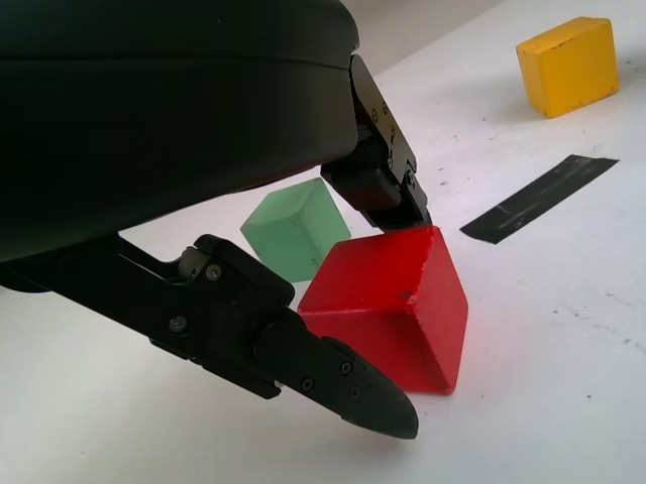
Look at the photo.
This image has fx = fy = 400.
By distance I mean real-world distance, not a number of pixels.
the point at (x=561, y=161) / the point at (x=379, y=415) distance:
195 millimetres
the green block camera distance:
232 millimetres
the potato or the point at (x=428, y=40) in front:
Potato not visible
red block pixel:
(x=389, y=304)
